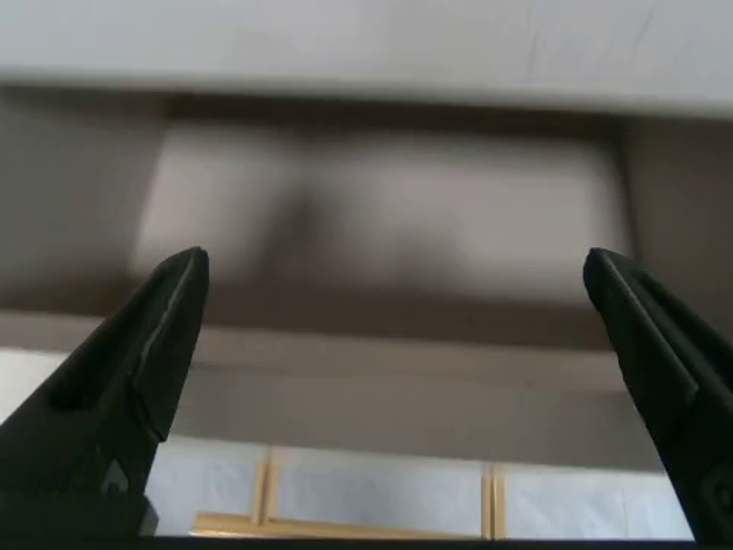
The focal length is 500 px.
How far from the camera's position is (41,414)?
0.075 metres

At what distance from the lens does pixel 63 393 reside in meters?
0.081

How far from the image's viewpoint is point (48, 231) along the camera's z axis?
0.263 meters

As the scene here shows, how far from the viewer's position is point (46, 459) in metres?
0.069

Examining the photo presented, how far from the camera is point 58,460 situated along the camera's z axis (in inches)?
2.71
